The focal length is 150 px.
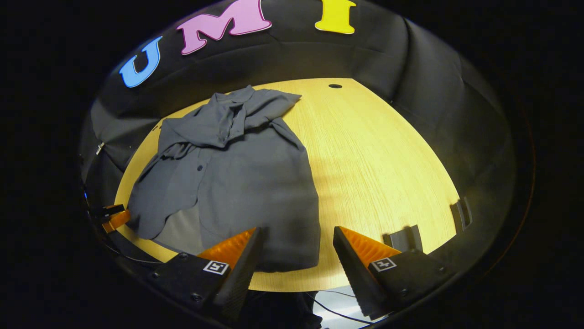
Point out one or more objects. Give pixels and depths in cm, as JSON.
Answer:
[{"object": "shirt", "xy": [262, 177], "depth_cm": 23.7}]

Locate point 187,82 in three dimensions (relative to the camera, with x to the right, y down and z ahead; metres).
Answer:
(-0.485, -0.446, 0.418)

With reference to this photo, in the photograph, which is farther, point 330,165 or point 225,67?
point 225,67

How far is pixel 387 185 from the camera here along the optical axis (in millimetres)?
201

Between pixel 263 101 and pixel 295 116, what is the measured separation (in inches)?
3.91

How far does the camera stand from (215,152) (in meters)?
0.29

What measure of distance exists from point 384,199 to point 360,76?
669mm

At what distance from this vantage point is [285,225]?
180 millimetres

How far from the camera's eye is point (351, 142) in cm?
27.0

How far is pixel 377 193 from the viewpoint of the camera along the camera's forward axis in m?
0.20

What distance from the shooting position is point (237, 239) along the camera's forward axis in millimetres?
110

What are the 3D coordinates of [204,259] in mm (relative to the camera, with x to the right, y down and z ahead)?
(-58, 67, 63)

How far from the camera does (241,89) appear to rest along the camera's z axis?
536mm

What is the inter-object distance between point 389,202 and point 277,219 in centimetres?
16.9

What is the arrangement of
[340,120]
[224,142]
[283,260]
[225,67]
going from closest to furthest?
[283,260], [224,142], [340,120], [225,67]

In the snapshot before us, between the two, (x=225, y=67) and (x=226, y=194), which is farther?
(x=225, y=67)

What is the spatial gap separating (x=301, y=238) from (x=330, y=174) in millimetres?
120

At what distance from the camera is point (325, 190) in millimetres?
214
